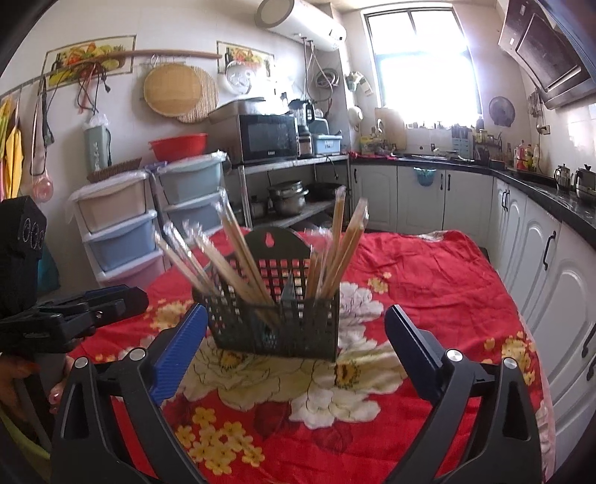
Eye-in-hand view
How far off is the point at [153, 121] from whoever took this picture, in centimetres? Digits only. 91.7
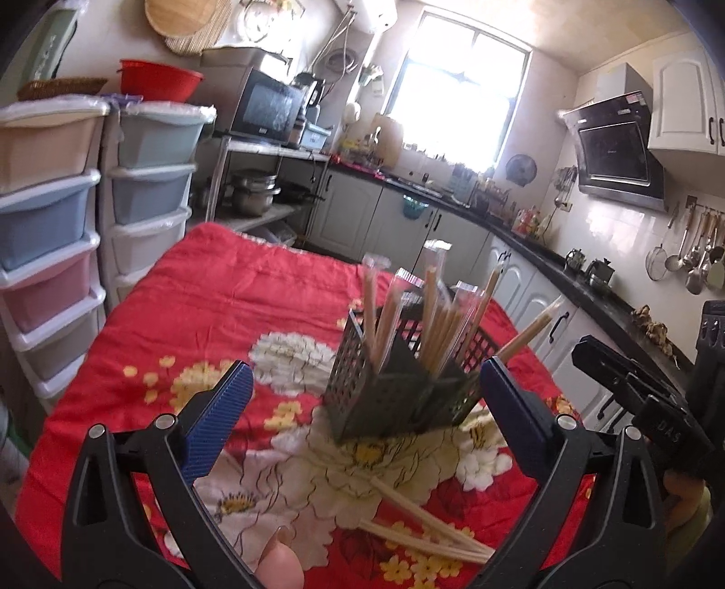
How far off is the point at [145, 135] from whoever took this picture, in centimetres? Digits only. 45.0
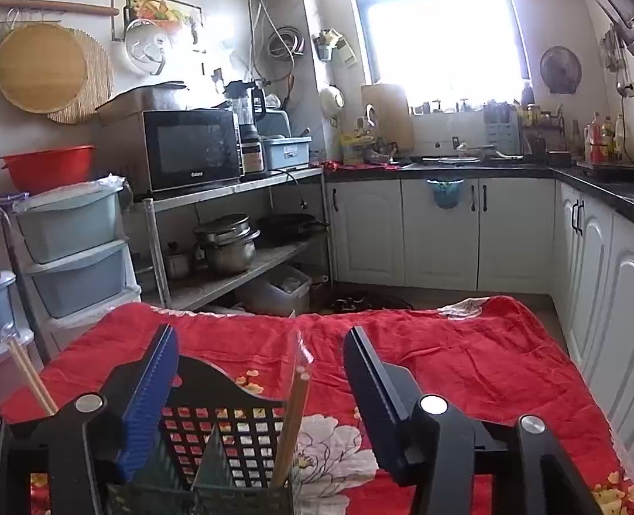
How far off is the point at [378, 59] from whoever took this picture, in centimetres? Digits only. 223.6
